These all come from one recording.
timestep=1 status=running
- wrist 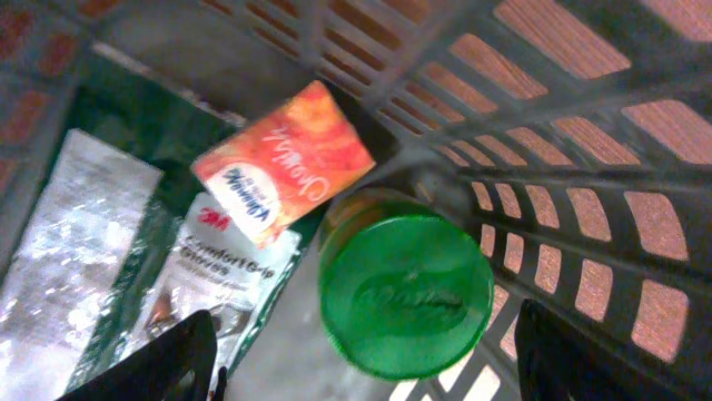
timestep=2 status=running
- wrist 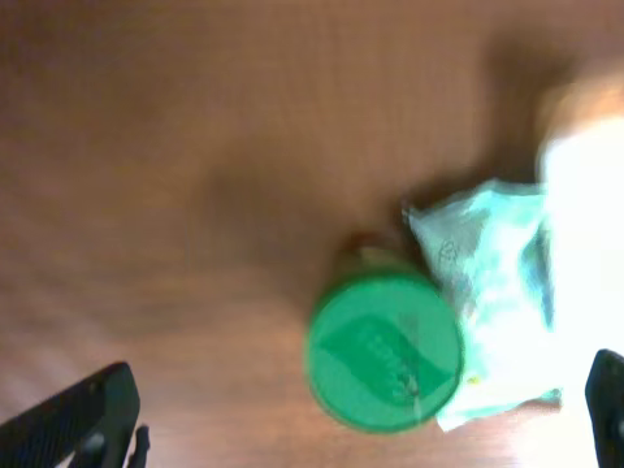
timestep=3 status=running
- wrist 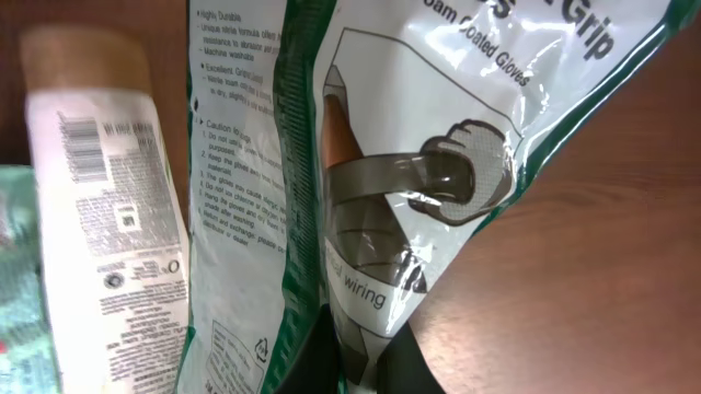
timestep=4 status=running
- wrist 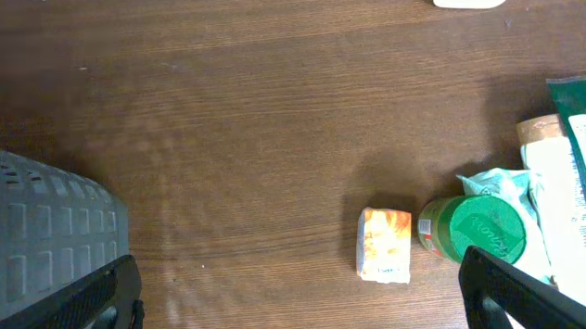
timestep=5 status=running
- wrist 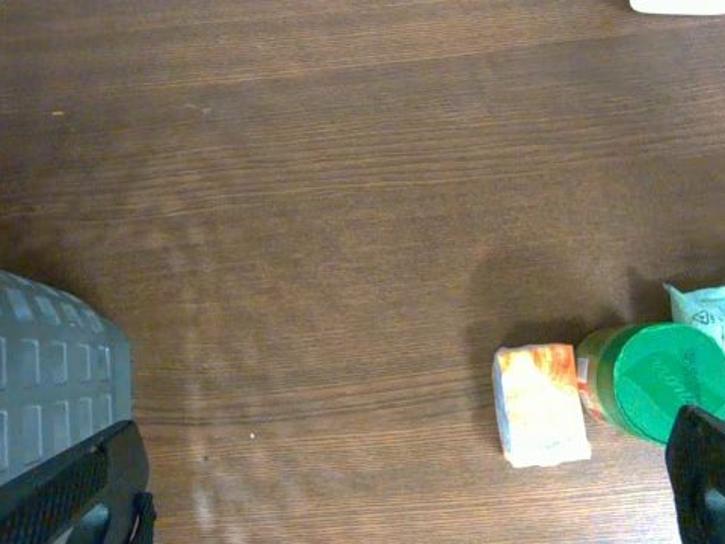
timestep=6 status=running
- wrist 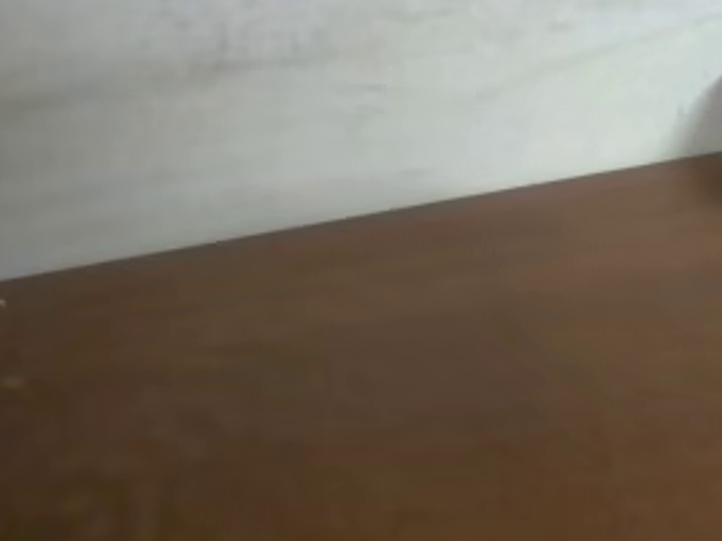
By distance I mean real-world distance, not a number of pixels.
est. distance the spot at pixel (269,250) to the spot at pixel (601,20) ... 275 mm
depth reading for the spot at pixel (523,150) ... 616 mm
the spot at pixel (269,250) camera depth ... 631 mm
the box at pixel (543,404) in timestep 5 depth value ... 311 mm
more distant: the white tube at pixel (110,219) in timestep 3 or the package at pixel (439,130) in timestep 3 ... The white tube
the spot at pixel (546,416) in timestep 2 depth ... 269 mm
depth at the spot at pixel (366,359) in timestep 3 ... 64 mm
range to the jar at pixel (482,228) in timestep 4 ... 264 mm
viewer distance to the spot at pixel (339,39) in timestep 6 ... 594 mm
